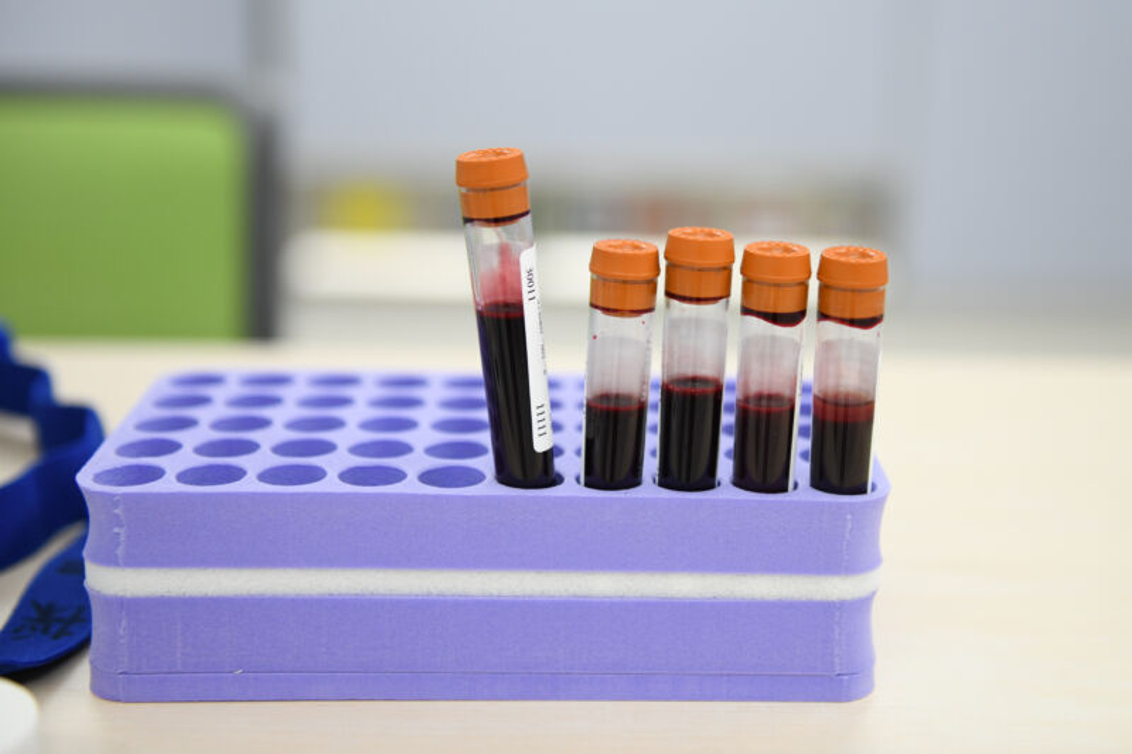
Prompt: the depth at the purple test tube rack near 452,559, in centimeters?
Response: About 42.5 centimeters from the camera.

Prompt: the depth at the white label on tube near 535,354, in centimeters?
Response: About 43.3 centimeters from the camera.

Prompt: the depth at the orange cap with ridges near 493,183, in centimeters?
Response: About 41.5 centimeters from the camera.

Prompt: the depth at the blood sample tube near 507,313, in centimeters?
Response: About 42.9 centimeters from the camera.

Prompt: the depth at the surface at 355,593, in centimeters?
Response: About 42.7 centimeters from the camera.

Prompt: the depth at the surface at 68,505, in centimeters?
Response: About 52.9 centimeters from the camera.

